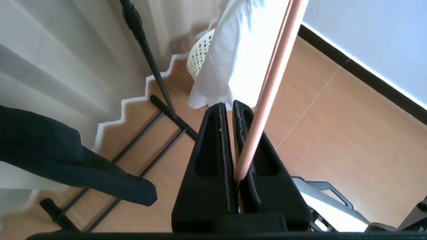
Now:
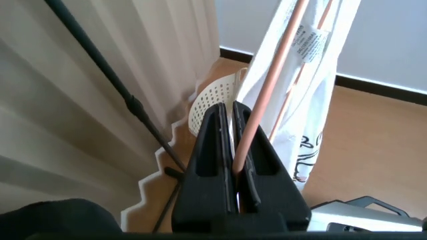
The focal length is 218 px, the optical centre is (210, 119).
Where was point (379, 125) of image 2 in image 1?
[369, 125]
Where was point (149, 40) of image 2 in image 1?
out of view
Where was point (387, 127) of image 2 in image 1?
[375, 129]
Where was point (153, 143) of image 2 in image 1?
[146, 67]
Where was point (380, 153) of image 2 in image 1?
[356, 150]
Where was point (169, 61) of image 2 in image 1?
out of view
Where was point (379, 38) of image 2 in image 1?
[418, 37]
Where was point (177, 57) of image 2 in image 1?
out of view
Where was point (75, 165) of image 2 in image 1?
[57, 63]
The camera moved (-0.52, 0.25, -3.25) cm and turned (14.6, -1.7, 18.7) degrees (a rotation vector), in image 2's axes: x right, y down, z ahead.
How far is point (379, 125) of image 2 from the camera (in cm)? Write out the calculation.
Same point in image 1: (369, 125)
Lens distortion: small
Without the rotation = (369, 125) rotated by (-14.6, 1.7, -18.7) degrees = (383, 127)
Disparity in x = 383 - 379 = 4 px, too small to triangulate
Depth ≈ 124.9 cm
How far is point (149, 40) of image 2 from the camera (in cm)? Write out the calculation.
Same point in image 1: out of view, so can't triangulate
Depth ≈ 89.7 cm
